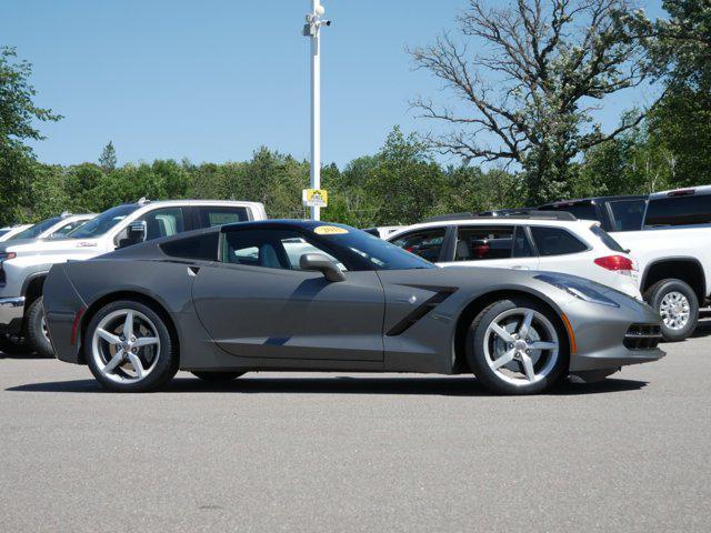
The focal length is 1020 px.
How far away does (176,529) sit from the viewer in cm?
397

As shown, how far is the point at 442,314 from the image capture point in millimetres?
7316

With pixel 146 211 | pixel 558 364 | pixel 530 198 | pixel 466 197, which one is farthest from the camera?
pixel 466 197

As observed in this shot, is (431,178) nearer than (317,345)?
No

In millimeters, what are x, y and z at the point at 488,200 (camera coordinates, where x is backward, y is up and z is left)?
(-69688, 4516, -9069)

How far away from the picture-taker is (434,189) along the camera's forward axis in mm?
70500

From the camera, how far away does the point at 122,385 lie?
7.88 m

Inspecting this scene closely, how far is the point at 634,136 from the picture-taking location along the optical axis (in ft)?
177

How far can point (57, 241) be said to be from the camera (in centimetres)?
1342

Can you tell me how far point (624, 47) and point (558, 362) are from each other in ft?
119

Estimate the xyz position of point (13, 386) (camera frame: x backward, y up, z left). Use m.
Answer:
(-8.72, -1.03, 2.92)

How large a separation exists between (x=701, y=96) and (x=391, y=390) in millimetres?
33918

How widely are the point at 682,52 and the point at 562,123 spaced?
345 inches

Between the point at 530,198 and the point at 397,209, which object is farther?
the point at 397,209

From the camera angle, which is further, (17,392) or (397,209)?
(397,209)

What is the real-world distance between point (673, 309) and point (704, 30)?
21298 millimetres

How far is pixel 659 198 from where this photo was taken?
47.0ft

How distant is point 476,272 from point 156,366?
254 cm

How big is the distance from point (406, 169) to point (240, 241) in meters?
62.9

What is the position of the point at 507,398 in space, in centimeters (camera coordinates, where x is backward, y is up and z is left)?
(-716, -92, -106)

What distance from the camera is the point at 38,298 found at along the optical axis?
41.1ft

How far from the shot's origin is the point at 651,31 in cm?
3500

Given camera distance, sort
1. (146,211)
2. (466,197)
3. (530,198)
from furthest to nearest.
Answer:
(466,197)
(530,198)
(146,211)
